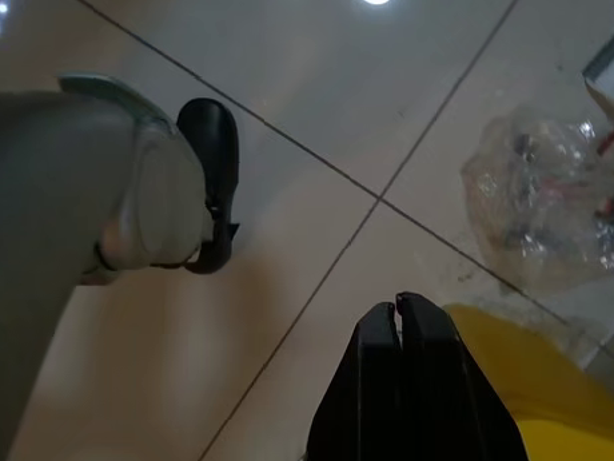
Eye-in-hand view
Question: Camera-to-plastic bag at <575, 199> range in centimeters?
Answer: Roughly 57.5 cm

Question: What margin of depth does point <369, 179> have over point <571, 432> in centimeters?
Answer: Roughly 23.7 cm

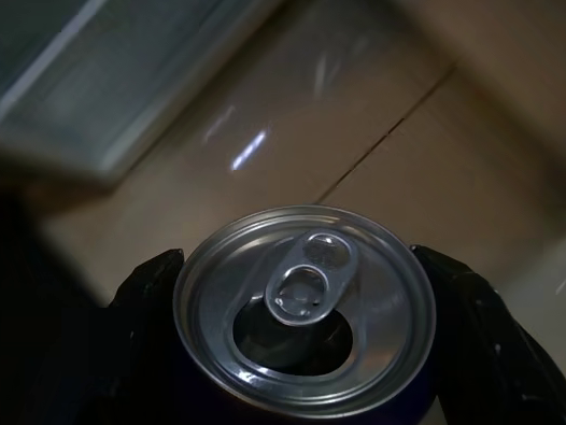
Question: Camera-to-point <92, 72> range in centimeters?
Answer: Roughly 50.7 cm

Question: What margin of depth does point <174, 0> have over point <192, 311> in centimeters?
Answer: Roughly 43.7 cm

